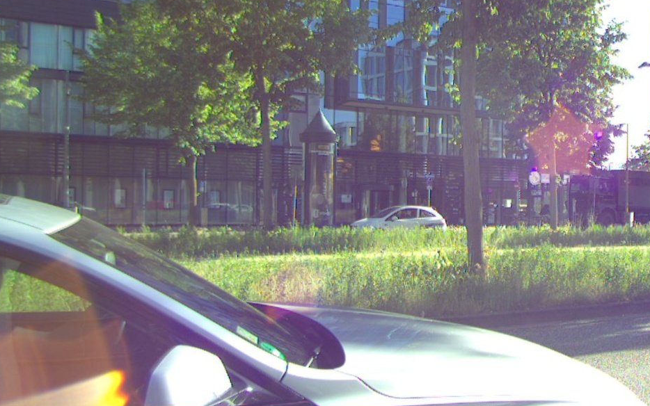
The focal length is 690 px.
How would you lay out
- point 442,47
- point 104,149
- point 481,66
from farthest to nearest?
point 104,149
point 481,66
point 442,47

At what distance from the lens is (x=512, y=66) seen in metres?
20.7

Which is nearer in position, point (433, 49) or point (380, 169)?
point (433, 49)

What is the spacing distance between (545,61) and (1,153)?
31023 millimetres

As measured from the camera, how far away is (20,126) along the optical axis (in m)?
41.2

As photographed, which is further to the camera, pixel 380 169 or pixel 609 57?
pixel 380 169

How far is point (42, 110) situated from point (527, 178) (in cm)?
3271

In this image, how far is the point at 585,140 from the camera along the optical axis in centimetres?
3476

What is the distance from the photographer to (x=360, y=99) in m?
46.4

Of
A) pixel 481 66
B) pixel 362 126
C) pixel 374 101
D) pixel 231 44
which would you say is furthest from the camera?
pixel 362 126

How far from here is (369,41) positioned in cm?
904

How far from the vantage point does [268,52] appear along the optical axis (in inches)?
746

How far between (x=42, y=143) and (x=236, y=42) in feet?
86.2

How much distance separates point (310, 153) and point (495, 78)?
36.0 ft

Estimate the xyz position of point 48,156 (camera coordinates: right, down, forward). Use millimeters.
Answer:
(-14900, -2486, 41803)

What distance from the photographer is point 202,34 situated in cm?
1910

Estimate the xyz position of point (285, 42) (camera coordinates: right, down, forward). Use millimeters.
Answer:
(-1081, -4574, 20803)

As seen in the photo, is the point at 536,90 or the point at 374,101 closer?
the point at 536,90

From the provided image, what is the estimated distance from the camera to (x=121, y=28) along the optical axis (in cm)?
2889

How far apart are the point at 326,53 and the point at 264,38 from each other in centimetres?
178

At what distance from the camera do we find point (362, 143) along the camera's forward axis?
58.3m

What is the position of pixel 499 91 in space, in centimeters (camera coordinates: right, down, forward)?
(529, -328, 2031)

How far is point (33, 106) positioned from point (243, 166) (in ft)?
38.5
